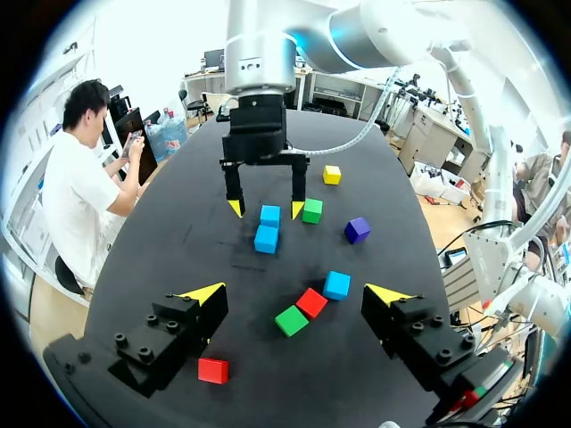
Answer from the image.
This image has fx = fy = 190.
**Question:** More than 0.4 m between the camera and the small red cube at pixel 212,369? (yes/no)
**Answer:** no

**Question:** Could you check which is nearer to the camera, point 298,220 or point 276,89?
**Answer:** point 276,89

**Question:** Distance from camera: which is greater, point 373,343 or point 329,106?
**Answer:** point 329,106

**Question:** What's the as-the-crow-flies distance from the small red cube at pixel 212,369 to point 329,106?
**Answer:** 2.825 m

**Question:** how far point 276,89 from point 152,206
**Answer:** 0.346 m

